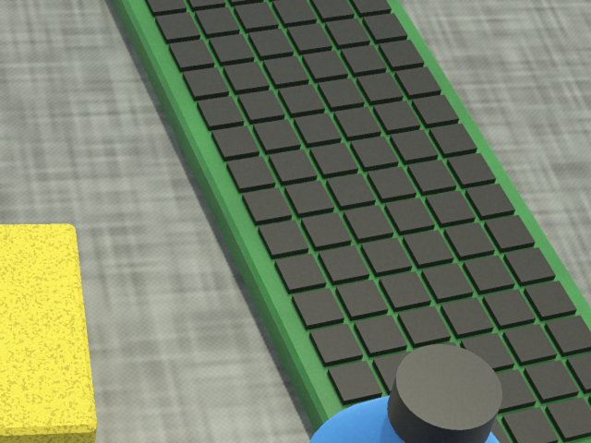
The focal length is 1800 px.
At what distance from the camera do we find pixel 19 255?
689 mm

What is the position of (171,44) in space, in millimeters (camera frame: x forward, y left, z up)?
(800, 55, 79)

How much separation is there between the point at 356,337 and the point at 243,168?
96 millimetres

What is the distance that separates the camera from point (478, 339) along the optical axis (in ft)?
2.32

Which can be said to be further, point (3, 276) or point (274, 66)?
point (274, 66)

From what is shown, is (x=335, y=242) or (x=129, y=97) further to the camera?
(x=129, y=97)

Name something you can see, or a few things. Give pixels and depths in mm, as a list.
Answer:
- keyboard (365, 204): 752 mm

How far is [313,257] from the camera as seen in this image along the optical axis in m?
0.72

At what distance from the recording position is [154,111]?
794 mm

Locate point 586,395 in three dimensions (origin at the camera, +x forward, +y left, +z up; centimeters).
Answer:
(70.0, -11.3, -6.8)

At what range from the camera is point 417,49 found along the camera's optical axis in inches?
32.63

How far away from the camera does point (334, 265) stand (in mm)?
723

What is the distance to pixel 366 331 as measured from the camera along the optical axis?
2.300 feet

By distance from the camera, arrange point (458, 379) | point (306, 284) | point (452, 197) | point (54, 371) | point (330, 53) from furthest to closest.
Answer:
point (330, 53) → point (452, 197) → point (306, 284) → point (54, 371) → point (458, 379)

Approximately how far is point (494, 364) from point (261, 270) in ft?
0.33

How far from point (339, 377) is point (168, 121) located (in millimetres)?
166

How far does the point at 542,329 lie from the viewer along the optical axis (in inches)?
28.19

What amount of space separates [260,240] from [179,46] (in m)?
0.12
